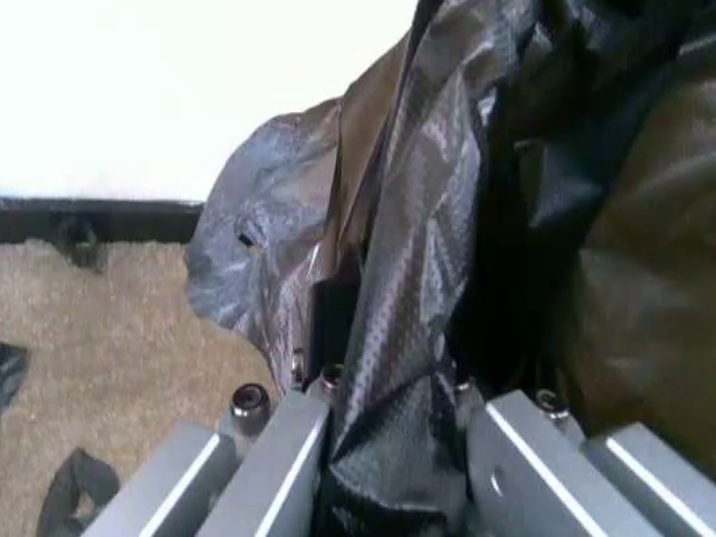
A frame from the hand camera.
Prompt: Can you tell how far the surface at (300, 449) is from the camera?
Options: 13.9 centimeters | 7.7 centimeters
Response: 7.7 centimeters

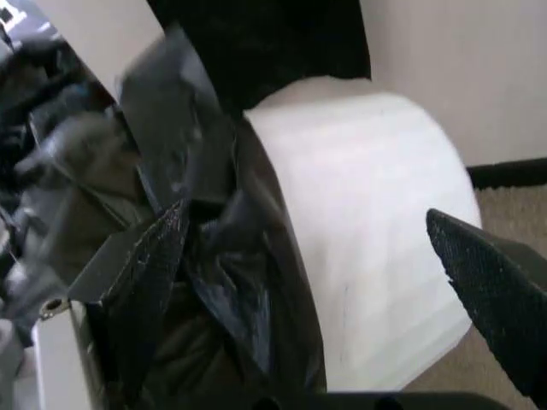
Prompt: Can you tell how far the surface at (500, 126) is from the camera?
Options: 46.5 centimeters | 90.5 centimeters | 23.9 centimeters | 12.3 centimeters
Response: 46.5 centimeters

